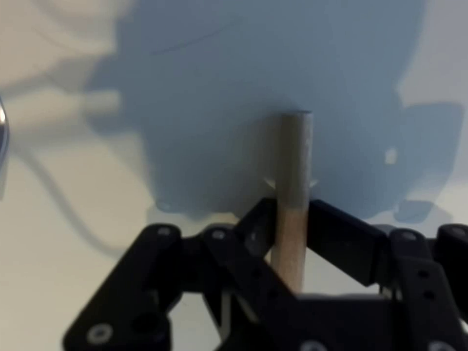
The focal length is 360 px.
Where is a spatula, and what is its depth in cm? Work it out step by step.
Position in the image: (293, 175)
Opposite edges: (276, 200), (308, 202)
Size in the image = √((308 − 276)² + (202 − 200)²) = 32 px
Actual size ≈ 1.3 cm
Distance from the camera = focal length × actual size / size in the image = 360 × 1.3 / 32 = 14.6 cm
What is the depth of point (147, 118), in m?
0.150
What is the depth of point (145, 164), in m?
0.155
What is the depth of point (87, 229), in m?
0.166
